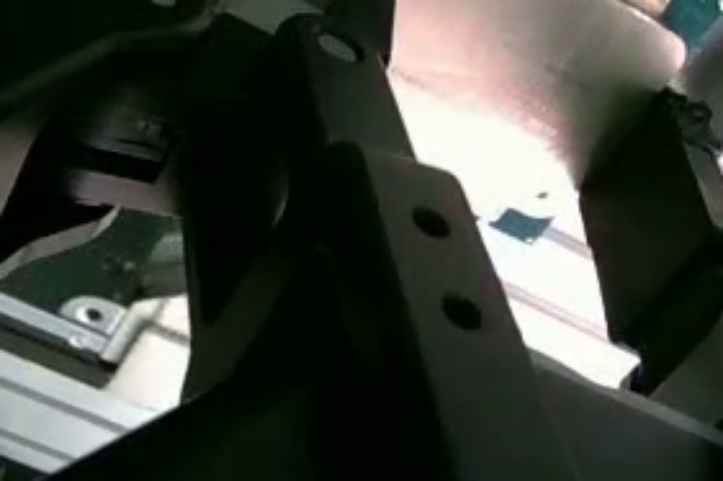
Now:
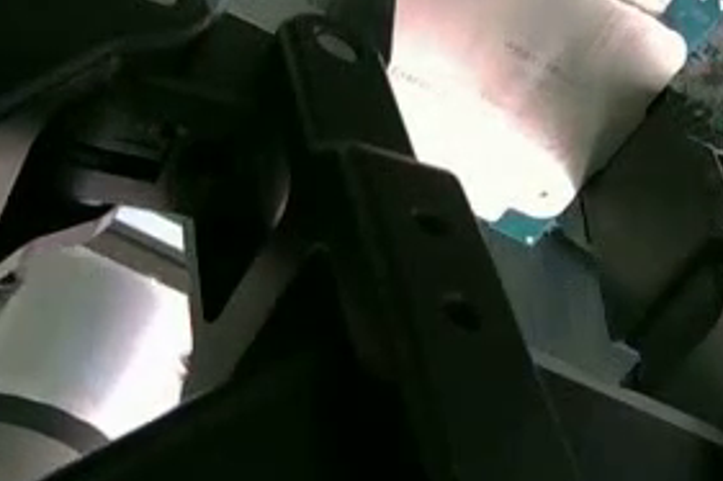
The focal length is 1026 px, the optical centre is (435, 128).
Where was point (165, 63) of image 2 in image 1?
on the gripper
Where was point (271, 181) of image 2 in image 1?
on the gripper
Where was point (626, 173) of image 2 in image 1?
on the gripper
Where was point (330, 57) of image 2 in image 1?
on the gripper
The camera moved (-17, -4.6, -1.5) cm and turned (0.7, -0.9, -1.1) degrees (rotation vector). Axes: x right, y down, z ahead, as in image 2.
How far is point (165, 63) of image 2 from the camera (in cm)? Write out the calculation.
In image 1: it moves with the camera, so can't triangulate
Depth ≈ 10.1 cm
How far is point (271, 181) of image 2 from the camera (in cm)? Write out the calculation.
In image 1: it moves with the camera, so can't triangulate
Depth ≈ 10.3 cm
